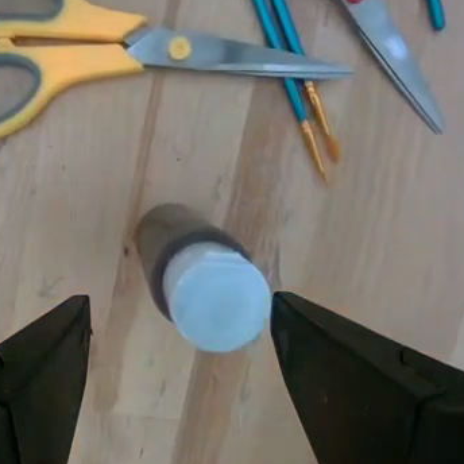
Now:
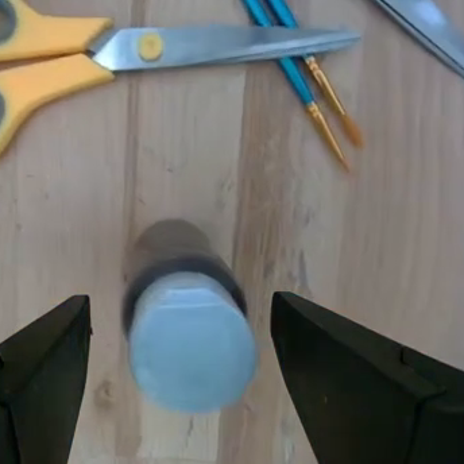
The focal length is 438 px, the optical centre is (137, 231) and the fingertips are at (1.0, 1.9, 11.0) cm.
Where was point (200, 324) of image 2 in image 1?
[230, 281]
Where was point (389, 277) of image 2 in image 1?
[344, 274]
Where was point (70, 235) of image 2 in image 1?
[80, 206]
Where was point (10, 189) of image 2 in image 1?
[30, 156]
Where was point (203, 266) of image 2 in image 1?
[224, 239]
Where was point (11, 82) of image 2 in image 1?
[49, 59]
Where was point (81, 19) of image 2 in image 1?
[122, 13]
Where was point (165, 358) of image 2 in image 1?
[199, 303]
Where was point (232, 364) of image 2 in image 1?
[252, 317]
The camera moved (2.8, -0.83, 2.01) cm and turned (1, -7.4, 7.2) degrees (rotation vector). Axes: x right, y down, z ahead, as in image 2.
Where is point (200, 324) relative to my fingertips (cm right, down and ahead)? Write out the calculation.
In image 1: (230, 281)
Lens distortion: small
Corrected for the turn = (230, 281) rotated by (-1, 7.4, -7.2) degrees = (298, 275)
Disparity in x = 298 - 200 = 98 px
Pixels from centre = 298 - 137 = 161 px
Depth = (focal length * move right - pixels from centre * move ahead) / disparity = (438 * 2.8 - 161 * 2.01) / 98 = (1226.4 - 323.61) / 98 = 902.79 / 98 = 9.2 cm
Right of the camera = (x - centre x) * depth / focal length = (200 - 137) * 9.2 / 438 = 1.3 cm
Down from the camera = (y - centre y) * depth / focal length = (324 - 231) * 9.2 / 438 = 2.0 cm
From the fingertips = (right, down, depth) - fingertips = (1.3, 2.0, 9.2) - (1.0, 1.9, 11.0) = (0.3, 0.1, -1.8) cm
If I closed now, would that point be between the fingertips? yes
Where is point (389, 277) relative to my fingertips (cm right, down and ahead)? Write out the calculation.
In image 1: (344, 274)
Lens distortion: small
Corrected for the turn = (344, 274) rotated by (-1, 7.4, -7.2) degrees = (423, 253)
Disparity in x = 423 - 389 = 34 px
Pixels from centre = 423 - 137 = 286 px
Depth = (focal length * move right - pixels from centre * move ahead) / disparity = (438 * 2.8 - 286 * 2.01) / 34 = (1226.4 - 574.86) / 34 = 651.54 / 34 = 19.2 cm
Right of the camera = (x - centre x) * depth / focal length = (389 - 137) * 19.2 / 438 = 11.0 cm
Down from the camera = (y - centre y) * depth / focal length = (277 - 231) * 19.2 / 438 = 2.0 cm
From the fingertips = (right, down, depth) - fingertips = (11.0, 2.0, 19.2) - (1.0, 1.9, 11.0) = (10.0, 0.1, 8.2) cm
If I closed now, would that point be between the fingertips? no
